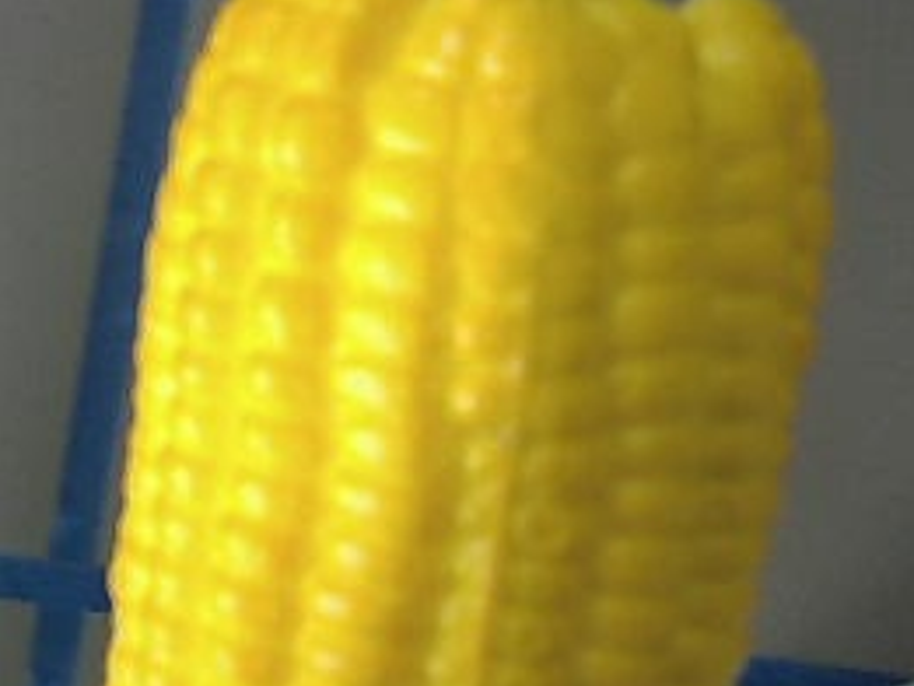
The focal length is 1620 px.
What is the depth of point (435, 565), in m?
0.117
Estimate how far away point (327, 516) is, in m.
0.118
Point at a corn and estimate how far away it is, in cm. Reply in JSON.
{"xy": [485, 257], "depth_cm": 11.2}
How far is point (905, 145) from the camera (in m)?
0.329
